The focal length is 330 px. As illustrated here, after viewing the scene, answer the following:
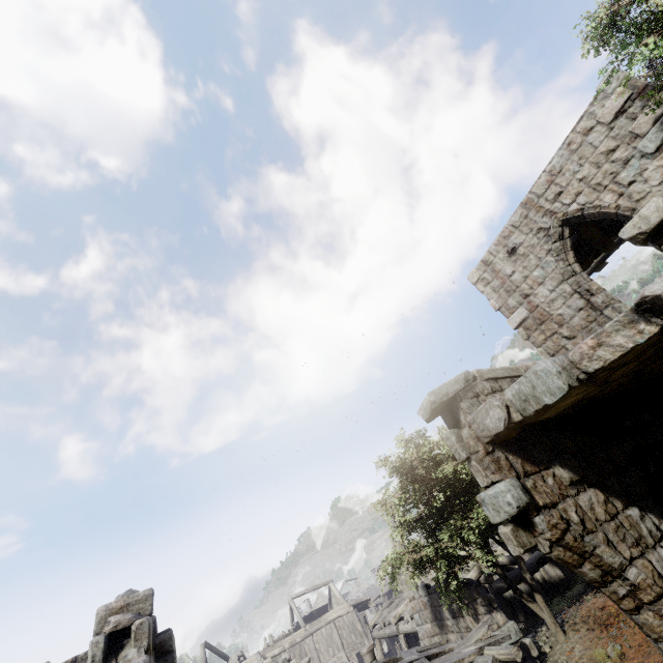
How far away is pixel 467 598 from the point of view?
11242mm

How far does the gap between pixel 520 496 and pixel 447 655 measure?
7.73 meters

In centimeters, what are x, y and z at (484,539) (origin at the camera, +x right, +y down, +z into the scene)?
(510, 693, 1105)

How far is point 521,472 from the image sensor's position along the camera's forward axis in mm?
4500

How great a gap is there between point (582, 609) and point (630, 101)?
14.5 m

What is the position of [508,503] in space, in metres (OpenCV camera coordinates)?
(2.18, 2.13, 4.09)

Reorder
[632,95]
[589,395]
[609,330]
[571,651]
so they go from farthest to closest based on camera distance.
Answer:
[571,651] > [632,95] > [589,395] > [609,330]

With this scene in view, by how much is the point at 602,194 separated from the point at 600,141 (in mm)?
1247

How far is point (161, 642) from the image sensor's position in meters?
6.75

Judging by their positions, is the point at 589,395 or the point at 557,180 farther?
the point at 557,180

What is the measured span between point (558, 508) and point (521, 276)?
24.1 feet

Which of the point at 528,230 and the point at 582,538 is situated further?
the point at 528,230

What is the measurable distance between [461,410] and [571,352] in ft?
5.43

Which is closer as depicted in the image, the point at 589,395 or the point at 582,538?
the point at 582,538

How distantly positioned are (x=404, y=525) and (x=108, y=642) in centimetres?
1044

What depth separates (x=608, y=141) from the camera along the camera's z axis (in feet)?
25.5

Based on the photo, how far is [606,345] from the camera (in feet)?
12.8

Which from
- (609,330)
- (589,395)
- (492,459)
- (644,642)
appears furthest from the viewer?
(644,642)

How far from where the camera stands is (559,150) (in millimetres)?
8695

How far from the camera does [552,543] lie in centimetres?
400

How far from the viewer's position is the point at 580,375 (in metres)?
4.02

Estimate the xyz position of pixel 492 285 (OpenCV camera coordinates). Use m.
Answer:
(5.22, -1.49, 10.74)

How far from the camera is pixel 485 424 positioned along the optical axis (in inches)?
182
